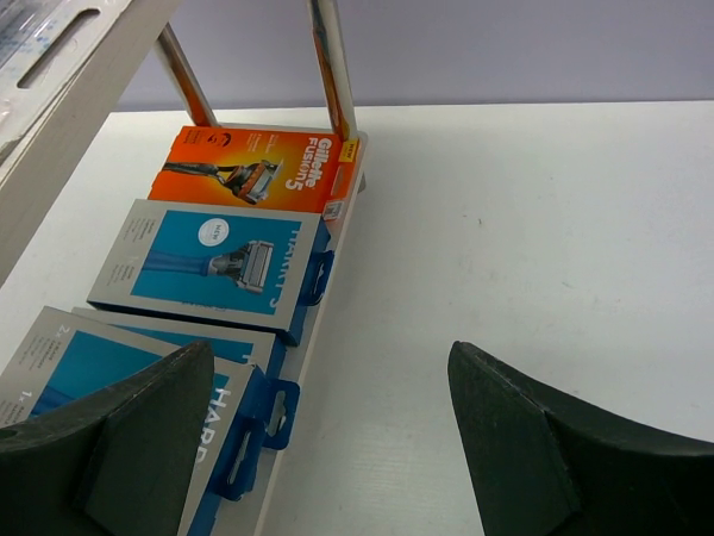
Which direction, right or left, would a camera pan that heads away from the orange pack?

right

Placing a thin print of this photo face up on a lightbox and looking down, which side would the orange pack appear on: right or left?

left

